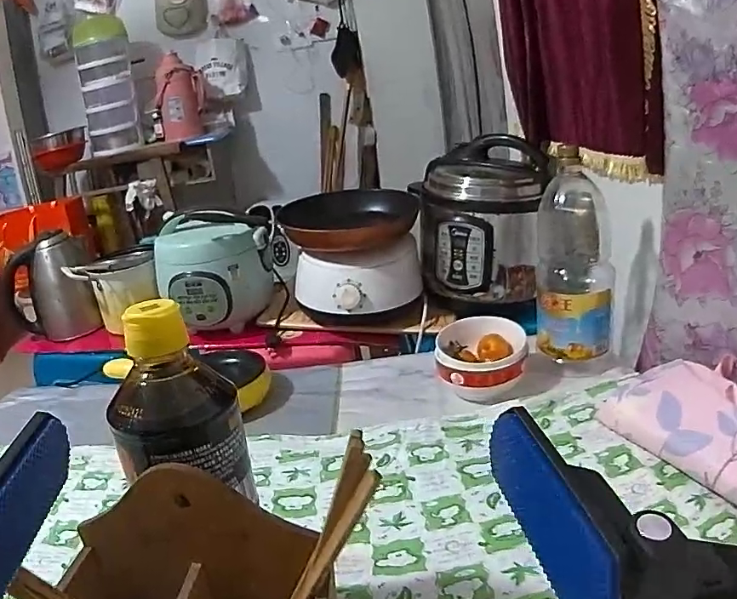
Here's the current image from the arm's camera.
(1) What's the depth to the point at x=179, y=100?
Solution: The depth is 186.8 centimetres.
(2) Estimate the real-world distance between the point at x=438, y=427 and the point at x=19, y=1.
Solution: 266.0 centimetres or so.
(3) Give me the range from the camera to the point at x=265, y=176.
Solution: I'd estimate 239.0 centimetres.
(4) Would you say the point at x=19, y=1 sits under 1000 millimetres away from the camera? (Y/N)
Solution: N
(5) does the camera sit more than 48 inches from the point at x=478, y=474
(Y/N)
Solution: N
